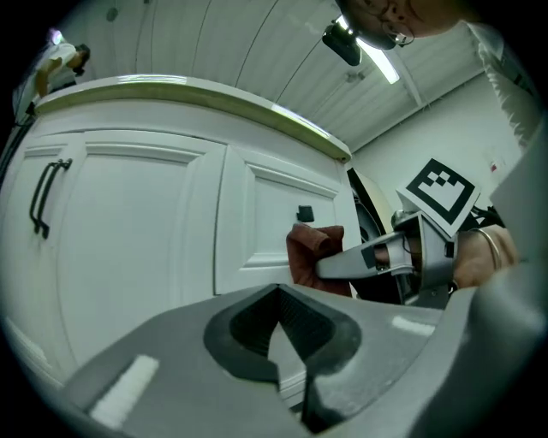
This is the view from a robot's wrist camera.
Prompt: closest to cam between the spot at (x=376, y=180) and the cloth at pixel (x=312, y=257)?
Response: cloth at pixel (x=312, y=257)

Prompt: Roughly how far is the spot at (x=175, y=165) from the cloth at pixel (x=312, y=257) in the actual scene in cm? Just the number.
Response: 23.2

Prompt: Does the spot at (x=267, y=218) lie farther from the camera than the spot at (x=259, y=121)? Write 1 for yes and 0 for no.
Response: 0

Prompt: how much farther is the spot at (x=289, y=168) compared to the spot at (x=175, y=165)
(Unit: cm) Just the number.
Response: 8.9

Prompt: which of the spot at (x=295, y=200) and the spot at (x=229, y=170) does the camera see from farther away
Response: spot at (x=295, y=200)

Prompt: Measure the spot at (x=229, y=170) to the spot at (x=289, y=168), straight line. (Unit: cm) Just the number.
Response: 11.8

